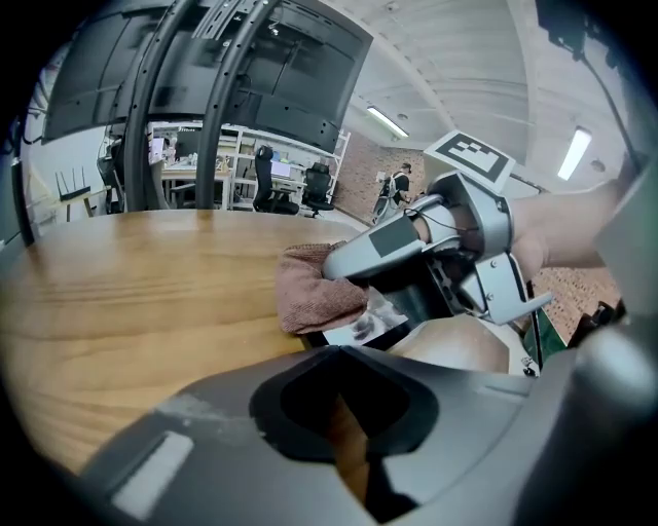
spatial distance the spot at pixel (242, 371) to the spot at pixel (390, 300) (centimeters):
13.2
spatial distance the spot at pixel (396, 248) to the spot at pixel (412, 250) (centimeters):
1.1
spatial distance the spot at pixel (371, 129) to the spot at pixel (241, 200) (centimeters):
352.5
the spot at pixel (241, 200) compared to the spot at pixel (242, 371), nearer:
spot at pixel (242, 371)
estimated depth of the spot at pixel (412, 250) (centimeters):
9.7
